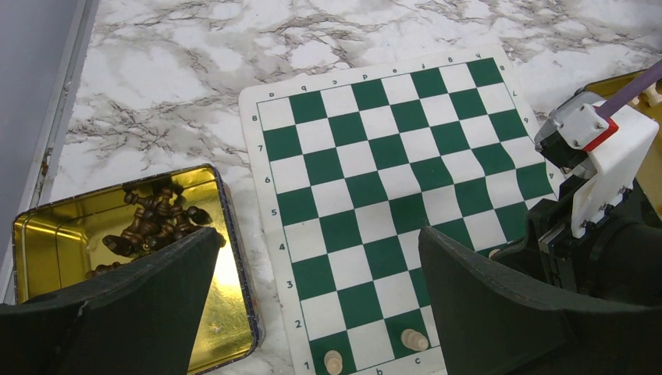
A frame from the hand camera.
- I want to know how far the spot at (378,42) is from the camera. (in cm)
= 41.8
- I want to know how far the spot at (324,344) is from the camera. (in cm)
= 31.3
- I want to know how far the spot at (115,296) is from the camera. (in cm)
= 7.8
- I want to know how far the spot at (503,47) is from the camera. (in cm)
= 42.7
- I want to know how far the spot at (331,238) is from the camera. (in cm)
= 34.2
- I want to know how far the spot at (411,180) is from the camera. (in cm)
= 36.4
